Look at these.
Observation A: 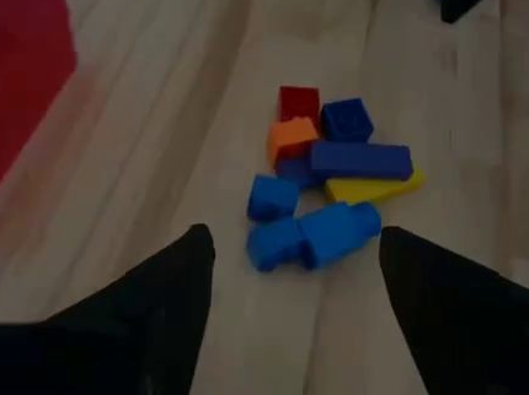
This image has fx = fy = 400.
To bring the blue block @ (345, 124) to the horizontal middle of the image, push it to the left.
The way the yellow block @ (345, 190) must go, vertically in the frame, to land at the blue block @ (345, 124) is up.
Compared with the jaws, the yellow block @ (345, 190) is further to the right in the image.
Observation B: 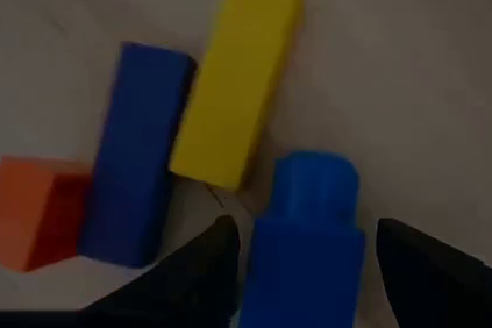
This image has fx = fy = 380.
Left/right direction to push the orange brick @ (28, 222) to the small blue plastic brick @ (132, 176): right.
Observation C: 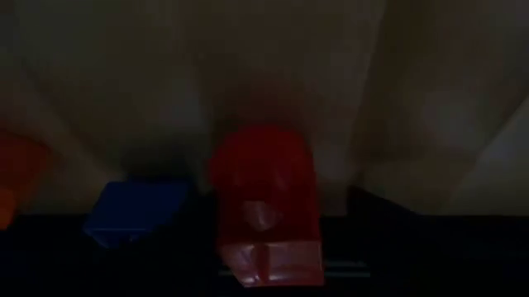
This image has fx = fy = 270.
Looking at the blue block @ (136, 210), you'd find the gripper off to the right in this shot.
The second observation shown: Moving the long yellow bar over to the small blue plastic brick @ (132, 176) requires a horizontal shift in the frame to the left.
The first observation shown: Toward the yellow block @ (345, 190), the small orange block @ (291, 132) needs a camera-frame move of 40 mm to the right, 43 mm down and 0 mm forward.
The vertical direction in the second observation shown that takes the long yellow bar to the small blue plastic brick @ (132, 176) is down.
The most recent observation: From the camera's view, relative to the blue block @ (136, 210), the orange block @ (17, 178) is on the left.
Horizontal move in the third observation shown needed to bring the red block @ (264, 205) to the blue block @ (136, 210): left.
